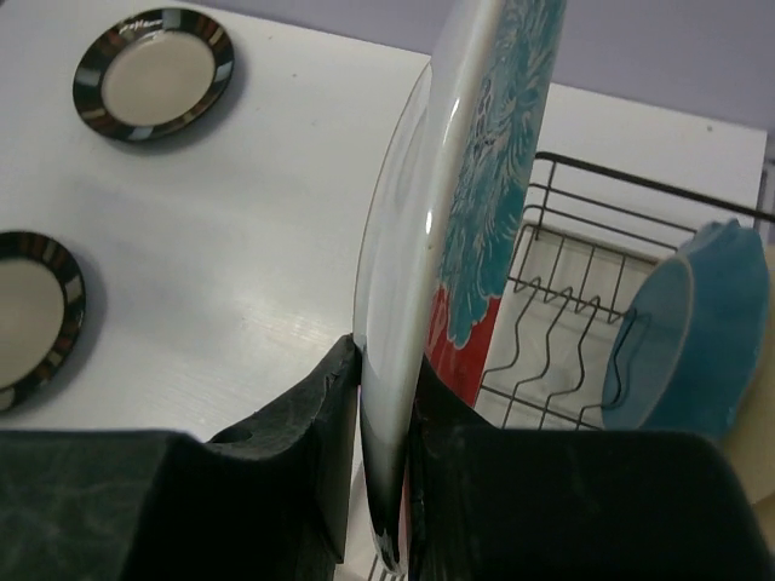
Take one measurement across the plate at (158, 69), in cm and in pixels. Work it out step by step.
Physical size: about 22.0 cm
Edges: (77, 111), (228, 36)
Size in the image = sqrt((228 - 77)^2 + (111 - 36)^2) = 169 px
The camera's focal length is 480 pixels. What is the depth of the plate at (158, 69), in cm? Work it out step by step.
Depth = focal length * physical size / size in the image = 480 * 22.0 / 169 = 62.5 cm
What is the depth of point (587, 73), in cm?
56.8
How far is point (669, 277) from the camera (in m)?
0.35
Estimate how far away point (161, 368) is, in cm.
51.8
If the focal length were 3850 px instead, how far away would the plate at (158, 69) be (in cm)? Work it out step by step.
Depth = focal length * physical size / size in the image = 3850 * 22.0 / 169 = 501.2 cm
